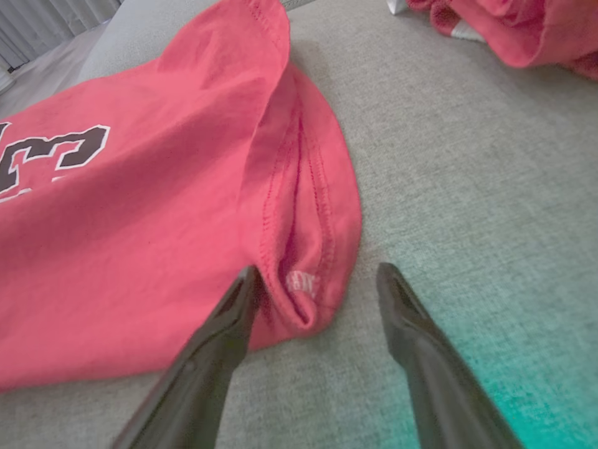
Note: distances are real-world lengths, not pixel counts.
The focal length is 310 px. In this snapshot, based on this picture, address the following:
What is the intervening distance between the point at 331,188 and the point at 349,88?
0.074 meters

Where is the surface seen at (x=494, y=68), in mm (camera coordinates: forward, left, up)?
(140, -90, 71)

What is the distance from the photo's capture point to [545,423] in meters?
0.065

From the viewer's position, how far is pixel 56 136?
20.9cm

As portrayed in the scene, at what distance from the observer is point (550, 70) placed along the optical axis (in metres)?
0.129

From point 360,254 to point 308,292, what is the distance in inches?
0.90

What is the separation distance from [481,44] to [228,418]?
19.8 centimetres

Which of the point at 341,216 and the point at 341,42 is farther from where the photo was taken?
the point at 341,42

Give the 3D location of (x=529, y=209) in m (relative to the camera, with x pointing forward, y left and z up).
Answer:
(0.095, -0.075, 0.005)

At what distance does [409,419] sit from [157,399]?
0.061m

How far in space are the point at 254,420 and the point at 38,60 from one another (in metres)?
4.057

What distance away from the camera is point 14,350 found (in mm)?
112

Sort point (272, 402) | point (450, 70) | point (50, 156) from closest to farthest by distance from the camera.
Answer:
point (272, 402), point (450, 70), point (50, 156)

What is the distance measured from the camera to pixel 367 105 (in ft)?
0.490

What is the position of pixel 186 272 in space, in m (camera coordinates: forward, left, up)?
(0.116, 0.042, -0.018)

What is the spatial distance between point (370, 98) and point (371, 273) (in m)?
0.095

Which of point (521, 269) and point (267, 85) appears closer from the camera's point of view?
point (521, 269)

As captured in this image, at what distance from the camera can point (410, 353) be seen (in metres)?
0.073

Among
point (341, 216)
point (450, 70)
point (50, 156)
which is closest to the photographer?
point (341, 216)

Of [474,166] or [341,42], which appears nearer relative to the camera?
[474,166]

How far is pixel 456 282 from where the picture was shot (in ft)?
0.292

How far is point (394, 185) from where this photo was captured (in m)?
0.116

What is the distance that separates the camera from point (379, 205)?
11.3 centimetres
